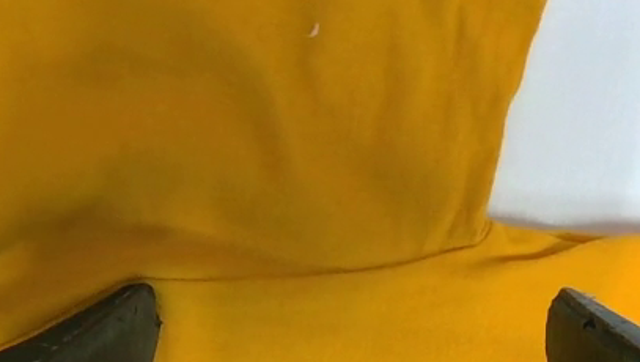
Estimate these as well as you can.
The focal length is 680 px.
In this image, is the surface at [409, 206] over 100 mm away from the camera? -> yes
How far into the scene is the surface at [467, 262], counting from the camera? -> 181 mm
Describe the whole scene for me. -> A mustard-orange cloth fills most of the view, with a fold or seam running across it. A plain white surface shows at the upper right. Two dark gripper fingers reach in from the bottom corners.
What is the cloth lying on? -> The cloth appears to be lying on a white surface.
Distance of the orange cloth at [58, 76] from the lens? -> 134 mm
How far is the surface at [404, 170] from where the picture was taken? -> 164 mm
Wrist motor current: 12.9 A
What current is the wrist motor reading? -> The wrist motor current reads 12.9 A.
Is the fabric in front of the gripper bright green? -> No, it's orange-yellow.
